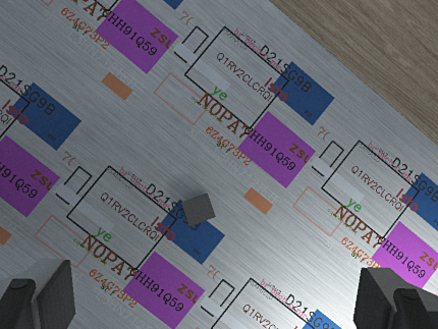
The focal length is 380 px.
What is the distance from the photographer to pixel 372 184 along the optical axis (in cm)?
46.8

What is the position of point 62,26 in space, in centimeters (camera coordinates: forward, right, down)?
(44.2, -18.2, -16.1)

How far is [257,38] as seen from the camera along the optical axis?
1.506ft

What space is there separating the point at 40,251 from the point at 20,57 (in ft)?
0.743

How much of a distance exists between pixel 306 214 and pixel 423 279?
0.173 metres

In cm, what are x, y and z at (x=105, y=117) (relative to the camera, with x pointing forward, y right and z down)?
(44.5, -13.4, -5.5)

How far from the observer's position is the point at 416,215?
0.472m

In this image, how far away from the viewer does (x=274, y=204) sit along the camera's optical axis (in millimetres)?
459

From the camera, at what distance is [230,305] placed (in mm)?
454

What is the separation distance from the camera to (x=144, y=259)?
0.447 metres

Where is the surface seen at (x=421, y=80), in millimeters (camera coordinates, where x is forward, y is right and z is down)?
(1358, 737, -308)

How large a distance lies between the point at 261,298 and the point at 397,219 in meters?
0.199

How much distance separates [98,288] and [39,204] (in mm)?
120

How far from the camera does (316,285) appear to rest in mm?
462

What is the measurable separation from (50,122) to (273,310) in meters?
0.348

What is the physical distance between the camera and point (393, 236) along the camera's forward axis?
18.49 inches

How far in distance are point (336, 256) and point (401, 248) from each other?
0.084 meters

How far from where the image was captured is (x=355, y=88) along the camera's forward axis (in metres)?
0.468
